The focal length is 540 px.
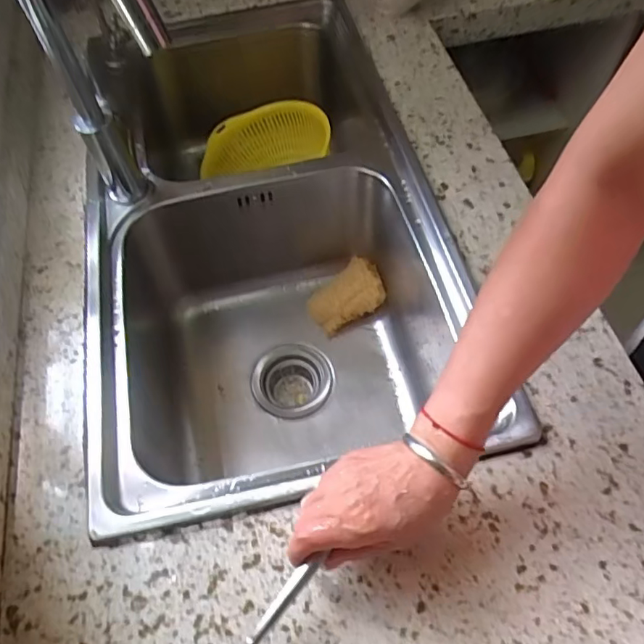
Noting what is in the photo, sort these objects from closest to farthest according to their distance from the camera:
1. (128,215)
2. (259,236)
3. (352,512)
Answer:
1. (352,512)
2. (128,215)
3. (259,236)

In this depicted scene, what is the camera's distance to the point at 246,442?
0.702m

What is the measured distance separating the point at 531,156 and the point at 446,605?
111.5 cm

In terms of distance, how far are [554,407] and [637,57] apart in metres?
0.295

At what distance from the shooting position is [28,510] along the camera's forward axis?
1.509 ft

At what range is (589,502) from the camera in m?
0.453

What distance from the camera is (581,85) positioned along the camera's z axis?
1126mm

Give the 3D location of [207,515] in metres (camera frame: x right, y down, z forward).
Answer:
(-0.097, 0.164, 0.449)

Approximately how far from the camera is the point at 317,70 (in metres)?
0.914

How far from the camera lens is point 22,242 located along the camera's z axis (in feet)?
1.988

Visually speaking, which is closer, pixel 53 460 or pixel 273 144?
pixel 53 460

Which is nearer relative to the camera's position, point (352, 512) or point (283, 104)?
point (352, 512)

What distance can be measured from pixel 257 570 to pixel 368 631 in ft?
0.316

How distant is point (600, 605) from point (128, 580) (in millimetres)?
367

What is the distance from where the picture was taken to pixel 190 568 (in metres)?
0.433

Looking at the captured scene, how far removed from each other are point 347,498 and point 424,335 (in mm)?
306

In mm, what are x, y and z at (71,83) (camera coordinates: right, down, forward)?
(-250, -238, 535)

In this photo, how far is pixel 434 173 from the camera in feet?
2.165

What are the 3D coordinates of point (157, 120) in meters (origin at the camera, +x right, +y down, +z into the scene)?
(-0.274, -0.335, 0.897)

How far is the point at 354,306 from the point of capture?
30.00 inches

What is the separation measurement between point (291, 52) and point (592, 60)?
62.0cm

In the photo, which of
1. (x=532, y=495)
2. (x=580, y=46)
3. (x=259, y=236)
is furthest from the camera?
(x=580, y=46)

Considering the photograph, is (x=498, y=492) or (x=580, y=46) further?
(x=580, y=46)
